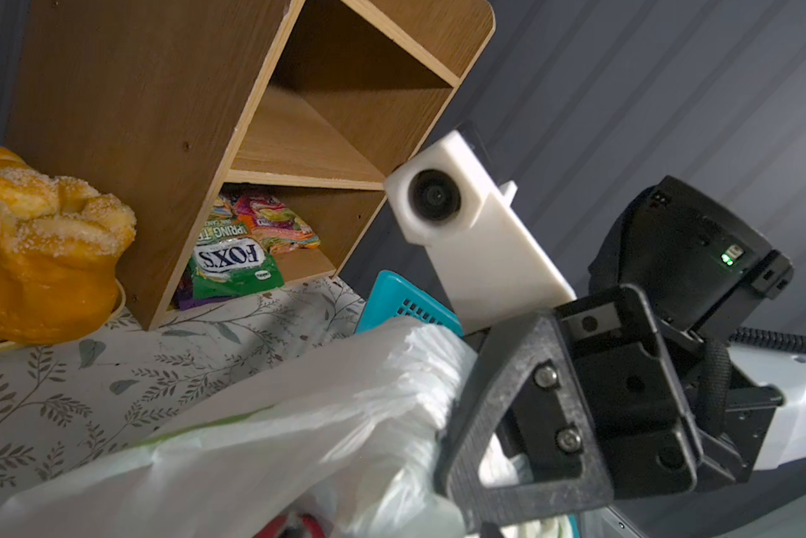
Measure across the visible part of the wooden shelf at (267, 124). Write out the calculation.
True size ≈ 46.9 cm
Opposite edges: (8, 124), (435, 124)
Apparent size = 435 - 8 = 427 px
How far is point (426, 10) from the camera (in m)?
0.539
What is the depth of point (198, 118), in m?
0.328
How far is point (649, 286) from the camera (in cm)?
20.5
